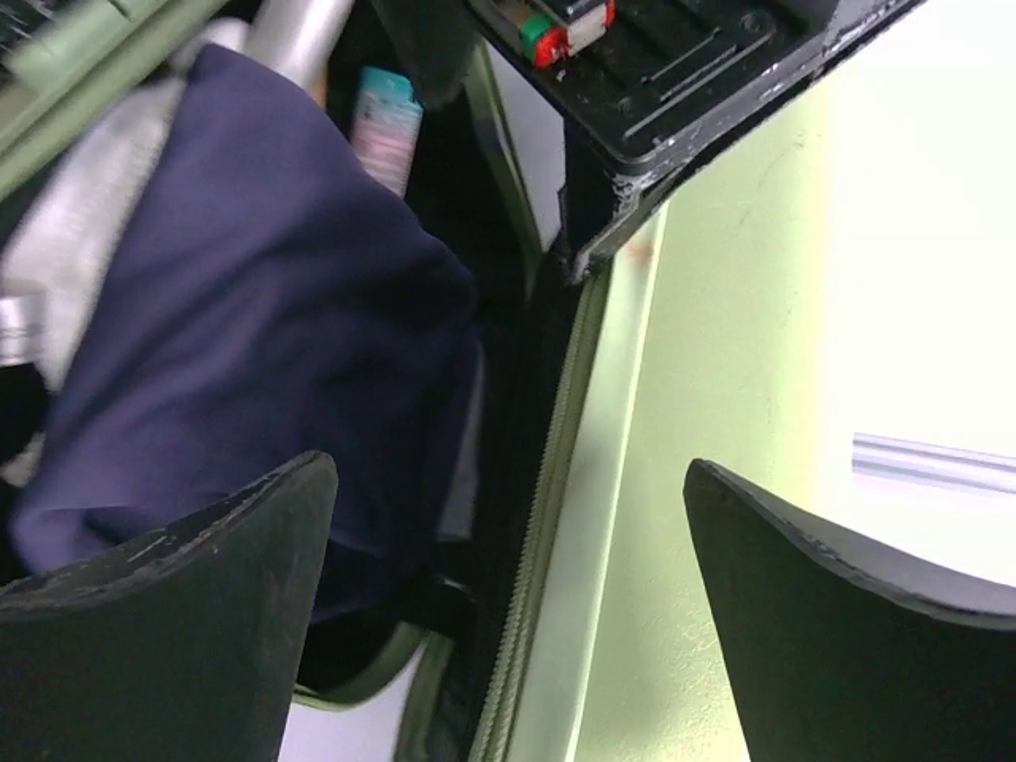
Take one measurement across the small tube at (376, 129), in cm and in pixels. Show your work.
Real size ~ 4.5 cm
Endpoints: (352, 125), (416, 137)
Apparent size = sqrt((416 - 352)**2 + (137 - 125)**2) = 65 px
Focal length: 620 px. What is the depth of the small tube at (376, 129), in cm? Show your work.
Depth = focal length * real size / apparent size = 620 * 4.5 / 65 = 42.9 cm
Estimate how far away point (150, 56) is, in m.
0.254
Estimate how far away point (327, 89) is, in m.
0.438
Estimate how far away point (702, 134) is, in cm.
12.3
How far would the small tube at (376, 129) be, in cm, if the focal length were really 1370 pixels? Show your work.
Depth = focal length * real size / apparent size = 1370 * 4.5 / 65 = 94.8 cm
